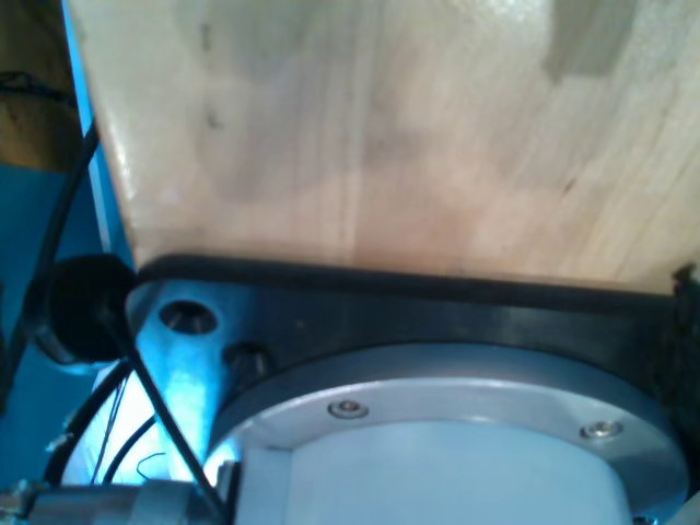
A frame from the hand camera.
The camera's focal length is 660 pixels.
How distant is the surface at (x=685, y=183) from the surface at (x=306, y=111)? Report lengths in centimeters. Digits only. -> 6.5
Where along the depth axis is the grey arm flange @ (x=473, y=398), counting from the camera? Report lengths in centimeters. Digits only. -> 13.7
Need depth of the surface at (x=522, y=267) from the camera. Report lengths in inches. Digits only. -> 5.1
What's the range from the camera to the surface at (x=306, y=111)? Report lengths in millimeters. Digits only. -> 106
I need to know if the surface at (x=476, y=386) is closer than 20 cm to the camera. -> Yes
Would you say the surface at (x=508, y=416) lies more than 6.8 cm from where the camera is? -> Yes
